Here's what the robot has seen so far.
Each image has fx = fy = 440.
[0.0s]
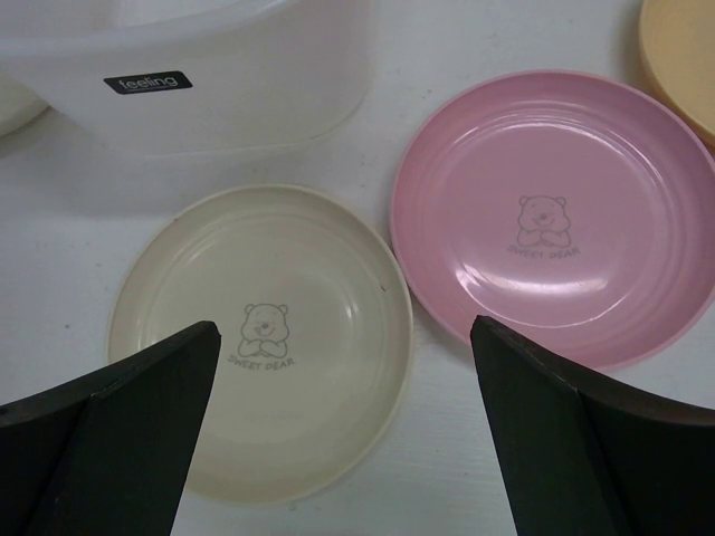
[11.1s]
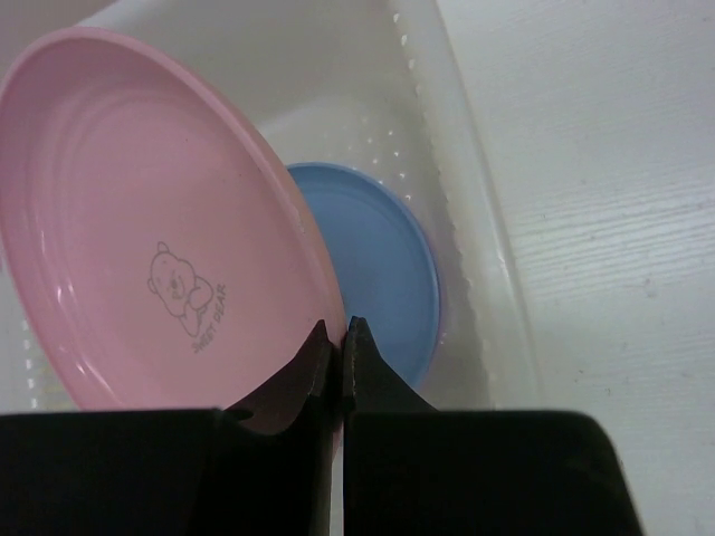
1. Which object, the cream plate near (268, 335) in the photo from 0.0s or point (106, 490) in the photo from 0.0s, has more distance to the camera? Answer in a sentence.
In terms of distance to the camera, between the cream plate near (268, 335) in the photo from 0.0s and point (106, 490) in the photo from 0.0s the larger belongs to the cream plate near (268, 335) in the photo from 0.0s.
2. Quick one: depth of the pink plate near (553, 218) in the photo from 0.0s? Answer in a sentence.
Looking through the camera, the pink plate near (553, 218) in the photo from 0.0s is about 29.2cm away.
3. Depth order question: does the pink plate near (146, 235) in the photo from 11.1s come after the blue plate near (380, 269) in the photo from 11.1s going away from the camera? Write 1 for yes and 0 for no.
0
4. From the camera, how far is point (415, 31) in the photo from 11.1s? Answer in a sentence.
The distance between the lens and point (415, 31) in the photo from 11.1s is 18.2cm.
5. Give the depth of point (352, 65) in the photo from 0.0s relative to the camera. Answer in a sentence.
Point (352, 65) in the photo from 0.0s has a depth from the camera of 27.9cm.
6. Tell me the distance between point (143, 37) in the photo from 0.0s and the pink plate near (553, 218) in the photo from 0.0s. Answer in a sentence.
The segment joining point (143, 37) in the photo from 0.0s and the pink plate near (553, 218) in the photo from 0.0s has a length of 25.5cm.
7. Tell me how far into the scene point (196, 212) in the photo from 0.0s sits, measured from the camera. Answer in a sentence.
Relative to the camera, point (196, 212) in the photo from 0.0s sits at a depth of 31.1cm.
